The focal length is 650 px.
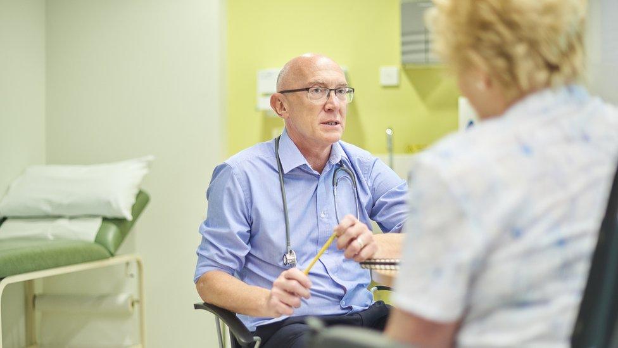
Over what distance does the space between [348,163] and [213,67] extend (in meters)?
1.72

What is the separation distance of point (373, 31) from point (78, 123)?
5.89ft

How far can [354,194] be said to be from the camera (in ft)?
6.93

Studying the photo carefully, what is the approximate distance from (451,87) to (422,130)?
297 millimetres

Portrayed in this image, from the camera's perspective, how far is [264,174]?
203cm

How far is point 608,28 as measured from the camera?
126 inches

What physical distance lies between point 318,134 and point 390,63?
5.96 feet

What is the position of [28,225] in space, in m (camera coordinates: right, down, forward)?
(-1.36, 0.25, 3.18)

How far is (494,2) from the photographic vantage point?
84cm

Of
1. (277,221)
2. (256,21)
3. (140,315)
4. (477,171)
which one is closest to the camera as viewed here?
(477,171)

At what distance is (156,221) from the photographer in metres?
3.65

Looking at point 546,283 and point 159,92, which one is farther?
point 159,92

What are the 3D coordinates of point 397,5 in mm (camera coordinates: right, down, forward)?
(511, -974, 3779)

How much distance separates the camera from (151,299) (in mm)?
3695

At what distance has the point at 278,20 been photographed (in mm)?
3938

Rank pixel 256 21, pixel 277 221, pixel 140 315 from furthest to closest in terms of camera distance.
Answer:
pixel 256 21 > pixel 140 315 > pixel 277 221

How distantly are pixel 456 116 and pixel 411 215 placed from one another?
301cm

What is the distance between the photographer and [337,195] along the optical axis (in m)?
2.08

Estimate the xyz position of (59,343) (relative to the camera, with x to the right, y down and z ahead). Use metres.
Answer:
(-1.40, 0.95, 3.68)

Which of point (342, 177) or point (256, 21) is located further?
point (256, 21)

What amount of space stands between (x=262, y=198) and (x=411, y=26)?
1.91m

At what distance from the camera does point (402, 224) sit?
2.09 meters

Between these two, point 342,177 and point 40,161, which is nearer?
point 342,177
